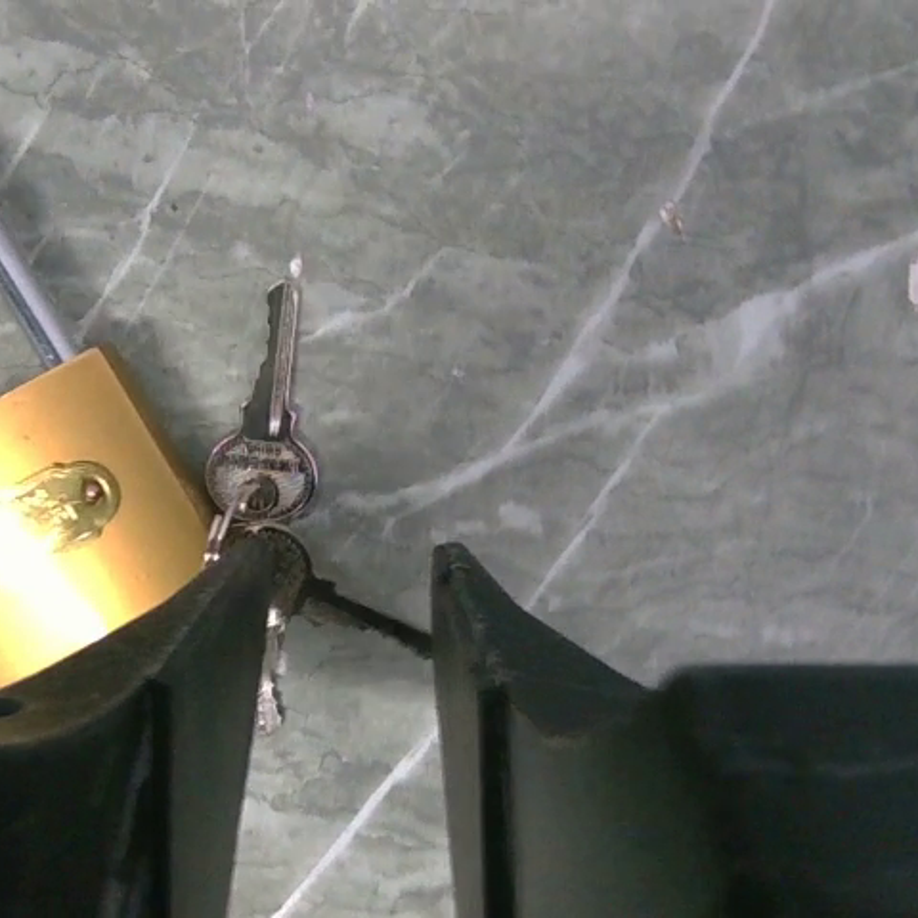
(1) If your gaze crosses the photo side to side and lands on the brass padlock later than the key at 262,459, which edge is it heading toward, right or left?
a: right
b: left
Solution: b: left
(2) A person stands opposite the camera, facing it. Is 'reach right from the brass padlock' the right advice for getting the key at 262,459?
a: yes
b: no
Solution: b: no
